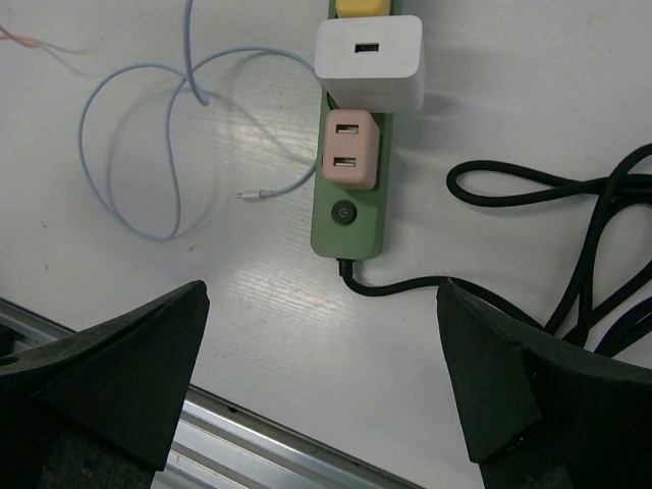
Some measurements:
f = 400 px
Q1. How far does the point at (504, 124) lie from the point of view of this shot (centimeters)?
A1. From where the picture was taken, the point at (504, 124) is about 26.7 cm away.

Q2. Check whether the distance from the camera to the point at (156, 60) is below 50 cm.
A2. Yes.

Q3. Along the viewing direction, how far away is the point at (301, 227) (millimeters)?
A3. Along the camera's viewing axis, the point at (301, 227) is 307 mm out.

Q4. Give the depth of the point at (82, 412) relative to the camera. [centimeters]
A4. The range from the camera to the point at (82, 412) is 7.8 cm.

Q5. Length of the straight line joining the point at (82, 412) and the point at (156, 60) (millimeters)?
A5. The point at (82, 412) and the point at (156, 60) are 341 mm apart.

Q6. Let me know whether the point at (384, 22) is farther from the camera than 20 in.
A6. No.

